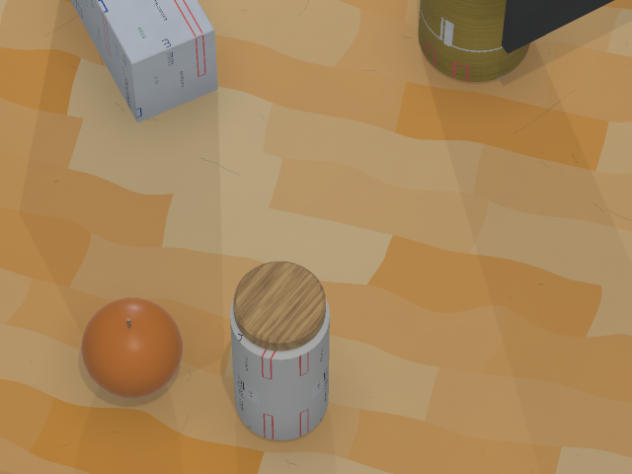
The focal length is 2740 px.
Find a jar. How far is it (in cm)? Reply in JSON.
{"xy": [280, 350], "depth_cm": 169.0}
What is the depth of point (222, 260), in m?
1.872
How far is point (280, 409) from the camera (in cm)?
175.9
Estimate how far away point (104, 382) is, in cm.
178.8
